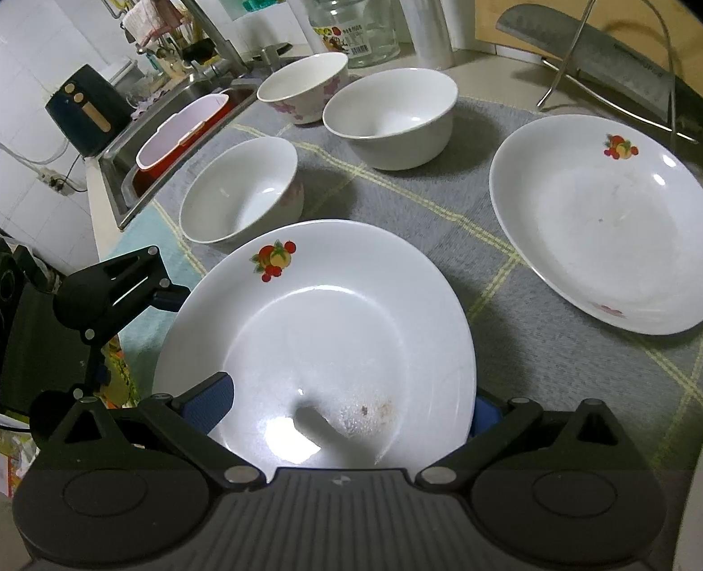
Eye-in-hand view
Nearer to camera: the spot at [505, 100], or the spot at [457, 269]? the spot at [457, 269]
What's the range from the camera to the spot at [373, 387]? 14.7 centimeters
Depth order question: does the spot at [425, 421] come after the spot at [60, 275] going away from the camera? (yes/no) no
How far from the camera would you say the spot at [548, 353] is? 15.7 centimeters
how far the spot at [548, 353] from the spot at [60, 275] 227.5 centimeters
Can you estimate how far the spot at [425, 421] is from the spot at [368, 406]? 3.3 centimeters
